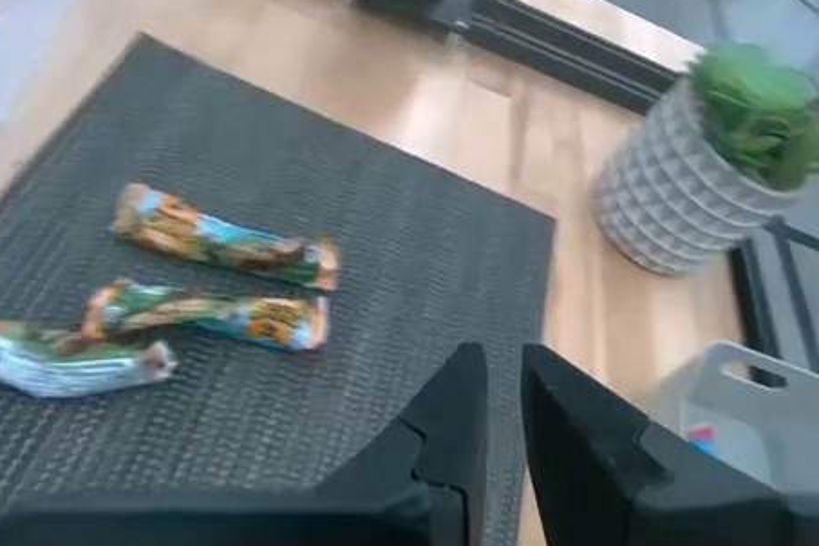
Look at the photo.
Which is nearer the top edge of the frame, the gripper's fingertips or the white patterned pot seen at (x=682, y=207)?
the white patterned pot seen at (x=682, y=207)
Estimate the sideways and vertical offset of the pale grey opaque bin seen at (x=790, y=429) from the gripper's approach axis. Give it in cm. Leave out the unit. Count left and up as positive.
-25.6, -20.2
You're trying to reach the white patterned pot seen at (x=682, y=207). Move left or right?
right
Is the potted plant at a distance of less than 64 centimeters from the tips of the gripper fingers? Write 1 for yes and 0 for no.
1
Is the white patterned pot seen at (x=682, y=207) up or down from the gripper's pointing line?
down
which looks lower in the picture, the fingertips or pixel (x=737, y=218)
the fingertips
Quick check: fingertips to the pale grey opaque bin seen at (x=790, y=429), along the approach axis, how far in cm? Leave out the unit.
28.0
